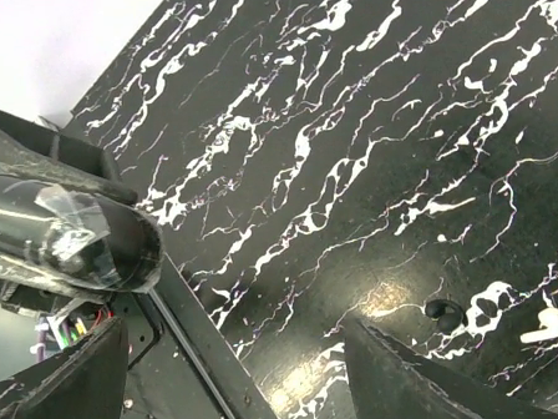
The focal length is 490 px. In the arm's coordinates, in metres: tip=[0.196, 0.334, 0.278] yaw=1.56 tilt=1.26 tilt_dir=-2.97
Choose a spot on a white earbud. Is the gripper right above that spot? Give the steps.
White earbud: pixel (554, 321)
Where the gripper would land: (412, 388)
Error right in the image ≈ 0.100 m
Error up in the image ≈ 0.039 m
Image right, in the arm's axes = (cos(yaw), sin(yaw)) = (cos(1.56), sin(1.56)) = (0.011, 1.000)
Image up, in the arm's axes = (-sin(yaw), cos(yaw)) = (-1.000, 0.011)
Move = error right * image right + error up * image up = 0.100 * (0.011, 1.000) + 0.039 * (-1.000, 0.011) = (-0.038, 0.100) m
Target = tip + move = (0.196, 0.334) + (-0.038, 0.100) = (0.158, 0.434) m
Distance to move = sqrt((-0.038)^2 + 0.100^2) = 0.107 m
Lined up (within 0.02 m)? 0.107 >= 0.02, so no
